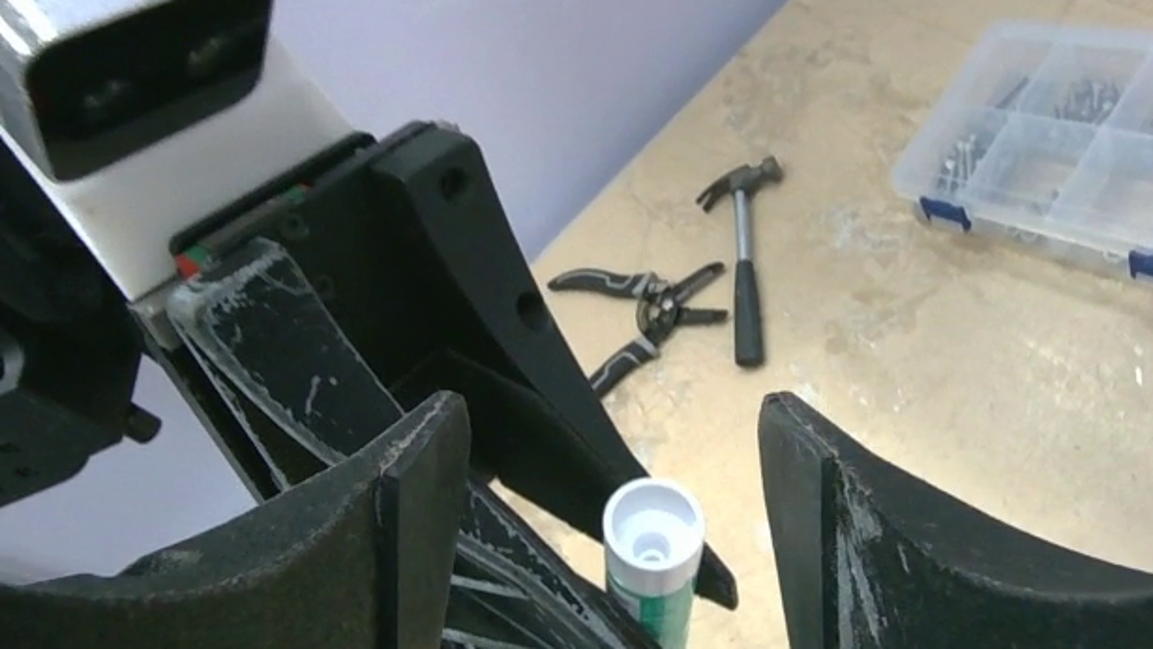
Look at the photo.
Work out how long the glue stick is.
3.3 centimeters.
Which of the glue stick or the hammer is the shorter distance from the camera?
The glue stick.
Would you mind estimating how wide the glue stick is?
1.8 centimeters.
